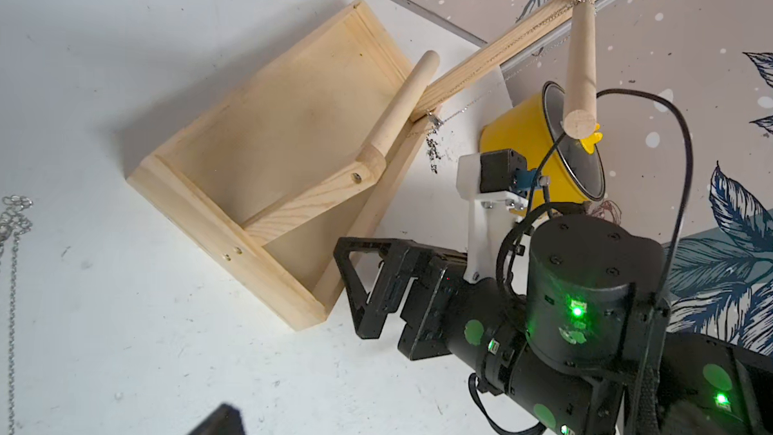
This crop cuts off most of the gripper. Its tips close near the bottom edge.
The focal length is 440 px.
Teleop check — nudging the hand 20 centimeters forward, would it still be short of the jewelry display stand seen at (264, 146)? Yes
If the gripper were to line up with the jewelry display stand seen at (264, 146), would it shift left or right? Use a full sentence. To reach the jewelry display stand seen at (264, 146), the hand has to go left.
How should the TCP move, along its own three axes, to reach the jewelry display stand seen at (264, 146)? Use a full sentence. Move the gripper 15.6 centimeters to the left, 5.4 centimeters down and 27.1 centimeters forward.
